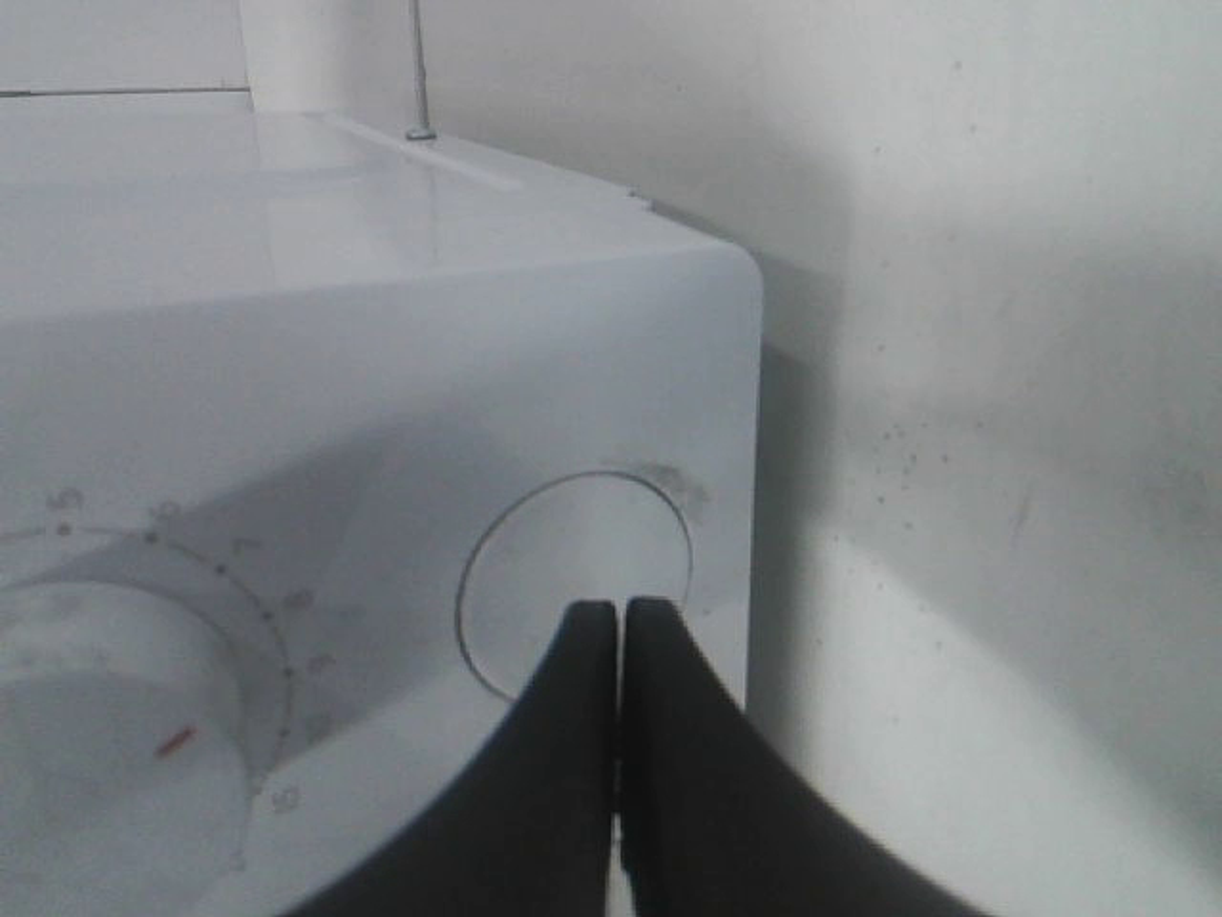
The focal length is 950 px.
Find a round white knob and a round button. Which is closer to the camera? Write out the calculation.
Round white knob: at (125, 793), depth ~ 9.7 cm
Round button: at (600, 533), depth ~ 13.2 cm
Depths: 9.7 < 13.2
Closer: round white knob
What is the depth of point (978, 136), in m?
0.116
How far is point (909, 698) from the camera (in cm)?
14.3
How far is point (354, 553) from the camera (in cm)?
11.7
